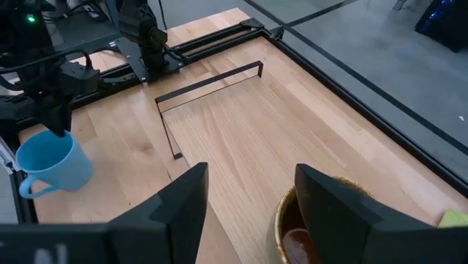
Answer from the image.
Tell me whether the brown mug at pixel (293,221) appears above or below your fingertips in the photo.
below

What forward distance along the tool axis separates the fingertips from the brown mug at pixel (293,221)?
5.0in

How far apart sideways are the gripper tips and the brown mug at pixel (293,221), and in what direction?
right by 2.4in

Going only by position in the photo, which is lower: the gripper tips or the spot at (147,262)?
the spot at (147,262)

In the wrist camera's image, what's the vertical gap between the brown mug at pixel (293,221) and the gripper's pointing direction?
down by 5.5in

